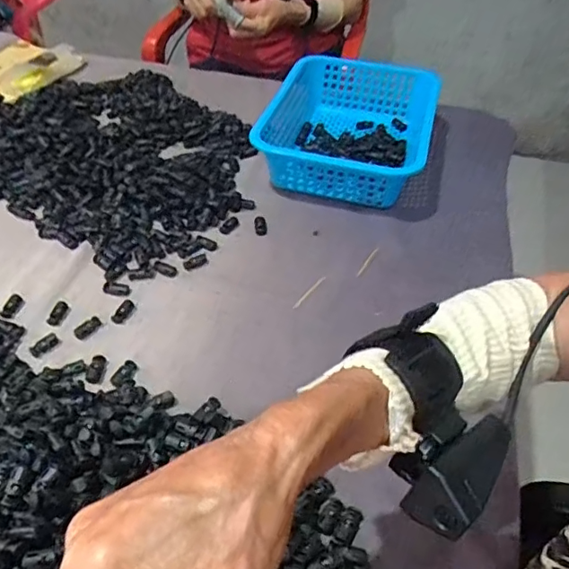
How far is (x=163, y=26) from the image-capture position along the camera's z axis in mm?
1162

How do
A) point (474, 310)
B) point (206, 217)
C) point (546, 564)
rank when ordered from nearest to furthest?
point (474, 310), point (546, 564), point (206, 217)

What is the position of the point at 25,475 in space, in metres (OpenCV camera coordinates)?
(-0.185, 0.137, 0.387)

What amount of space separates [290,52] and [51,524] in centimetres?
95.1

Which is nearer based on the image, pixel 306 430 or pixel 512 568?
pixel 306 430

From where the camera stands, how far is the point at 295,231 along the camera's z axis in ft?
2.23

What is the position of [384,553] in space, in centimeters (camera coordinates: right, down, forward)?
(7.6, 20.3, 40.9)

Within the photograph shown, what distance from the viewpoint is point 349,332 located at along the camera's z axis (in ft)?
1.85

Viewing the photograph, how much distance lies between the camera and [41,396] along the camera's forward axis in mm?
463

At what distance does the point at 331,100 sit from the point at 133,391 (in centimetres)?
61.0

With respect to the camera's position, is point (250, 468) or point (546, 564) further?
point (546, 564)

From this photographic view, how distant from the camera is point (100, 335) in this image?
1.790 ft

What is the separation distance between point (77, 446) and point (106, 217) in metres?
0.33

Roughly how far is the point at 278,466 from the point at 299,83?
2.543ft

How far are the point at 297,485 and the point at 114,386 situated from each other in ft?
1.12

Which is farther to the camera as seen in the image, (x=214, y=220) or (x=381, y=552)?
(x=214, y=220)

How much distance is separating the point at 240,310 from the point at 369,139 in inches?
14.80

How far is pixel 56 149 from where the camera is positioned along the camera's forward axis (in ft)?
2.39

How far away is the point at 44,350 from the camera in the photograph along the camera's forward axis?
1.735ft

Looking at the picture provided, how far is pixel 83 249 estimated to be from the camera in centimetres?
63.3

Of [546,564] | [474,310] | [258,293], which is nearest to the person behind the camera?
[474,310]

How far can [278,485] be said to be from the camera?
0.20 m

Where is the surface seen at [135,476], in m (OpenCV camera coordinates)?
(-0.118, 0.151, 0.427)
